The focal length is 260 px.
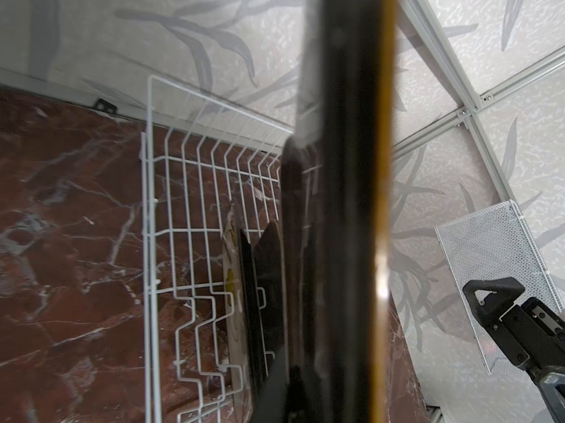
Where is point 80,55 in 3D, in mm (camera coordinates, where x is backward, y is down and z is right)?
(-385, -194, -263)

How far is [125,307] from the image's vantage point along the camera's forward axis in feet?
1.167

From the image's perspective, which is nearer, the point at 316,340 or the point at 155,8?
the point at 316,340

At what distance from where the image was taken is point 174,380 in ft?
1.182

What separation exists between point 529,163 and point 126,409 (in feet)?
2.967

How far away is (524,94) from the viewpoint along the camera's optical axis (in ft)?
1.978

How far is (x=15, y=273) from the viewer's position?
12.11 inches

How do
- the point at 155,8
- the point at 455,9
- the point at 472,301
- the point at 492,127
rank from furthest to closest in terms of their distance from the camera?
the point at 492,127
the point at 455,9
the point at 155,8
the point at 472,301

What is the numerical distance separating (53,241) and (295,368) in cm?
37.1

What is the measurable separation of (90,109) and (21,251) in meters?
0.199

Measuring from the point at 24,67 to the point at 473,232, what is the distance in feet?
3.072

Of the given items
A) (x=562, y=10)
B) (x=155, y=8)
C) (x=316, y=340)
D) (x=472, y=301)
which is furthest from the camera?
(x=562, y=10)

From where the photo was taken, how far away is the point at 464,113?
67.9 centimetres

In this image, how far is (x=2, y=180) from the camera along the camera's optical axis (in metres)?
0.328

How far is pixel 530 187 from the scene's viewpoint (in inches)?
23.26

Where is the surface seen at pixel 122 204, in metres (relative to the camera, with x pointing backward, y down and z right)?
(-0.395, -0.010, -0.216)

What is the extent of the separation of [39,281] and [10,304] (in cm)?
2.7

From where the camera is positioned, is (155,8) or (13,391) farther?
(155,8)

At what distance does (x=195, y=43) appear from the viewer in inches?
15.66

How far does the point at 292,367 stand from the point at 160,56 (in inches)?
17.85

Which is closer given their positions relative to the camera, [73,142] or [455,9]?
[73,142]

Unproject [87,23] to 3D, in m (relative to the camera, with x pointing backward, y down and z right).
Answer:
(-0.351, -0.213, -0.232)

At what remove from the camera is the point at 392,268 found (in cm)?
85.2
